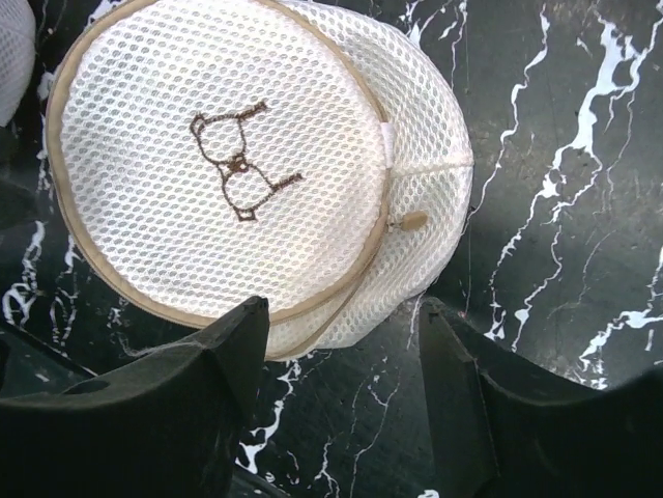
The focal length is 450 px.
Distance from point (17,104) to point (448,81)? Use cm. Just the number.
29.2
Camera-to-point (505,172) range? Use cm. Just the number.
23.6
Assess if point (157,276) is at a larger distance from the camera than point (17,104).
No
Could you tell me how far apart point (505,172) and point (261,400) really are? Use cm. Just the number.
20.9
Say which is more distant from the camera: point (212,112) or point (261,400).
point (261,400)
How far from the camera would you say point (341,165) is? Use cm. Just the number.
23.1
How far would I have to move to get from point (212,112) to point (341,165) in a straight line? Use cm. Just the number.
6.6
